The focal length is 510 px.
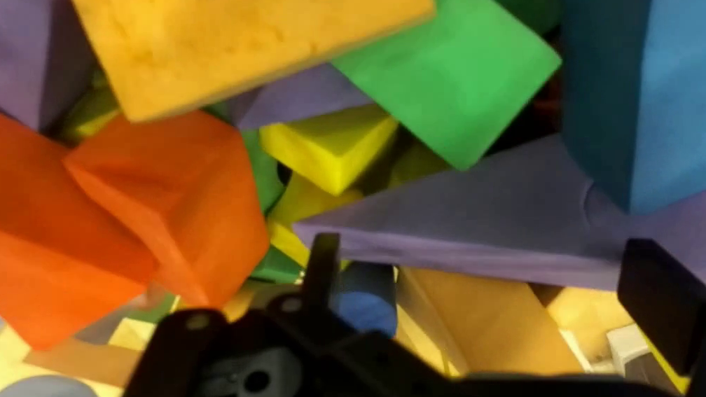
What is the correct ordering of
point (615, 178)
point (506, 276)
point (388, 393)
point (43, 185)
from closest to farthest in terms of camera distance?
point (388, 393)
point (615, 178)
point (43, 185)
point (506, 276)

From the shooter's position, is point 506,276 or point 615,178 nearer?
point 615,178

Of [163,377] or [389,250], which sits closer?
[163,377]

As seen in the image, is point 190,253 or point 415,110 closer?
point 415,110

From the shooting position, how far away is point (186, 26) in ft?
0.380

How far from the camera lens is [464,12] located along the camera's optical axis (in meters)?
0.121

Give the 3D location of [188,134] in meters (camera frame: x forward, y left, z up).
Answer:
(0.160, 0.050, 0.020)

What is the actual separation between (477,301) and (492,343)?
1.6 centimetres

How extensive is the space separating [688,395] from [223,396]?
0.088 metres

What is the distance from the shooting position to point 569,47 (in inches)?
5.49

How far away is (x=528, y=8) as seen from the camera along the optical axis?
6.00 inches

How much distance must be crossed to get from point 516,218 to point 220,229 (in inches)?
3.88

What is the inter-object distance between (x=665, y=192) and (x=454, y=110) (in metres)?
0.066

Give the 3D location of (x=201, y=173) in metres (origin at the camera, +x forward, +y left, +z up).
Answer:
(0.155, 0.044, 0.007)

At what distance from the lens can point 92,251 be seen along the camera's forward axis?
0.162 metres

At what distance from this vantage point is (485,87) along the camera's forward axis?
0.405 ft

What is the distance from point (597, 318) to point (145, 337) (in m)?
0.295

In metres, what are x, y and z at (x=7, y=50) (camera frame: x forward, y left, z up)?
(0.145, 0.092, 0.040)

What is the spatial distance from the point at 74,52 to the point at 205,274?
8.0 cm

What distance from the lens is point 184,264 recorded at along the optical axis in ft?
0.556

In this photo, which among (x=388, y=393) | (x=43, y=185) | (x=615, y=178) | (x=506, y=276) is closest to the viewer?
(x=388, y=393)

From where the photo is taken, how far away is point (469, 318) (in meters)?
0.191

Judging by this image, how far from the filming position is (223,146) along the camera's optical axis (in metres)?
0.159
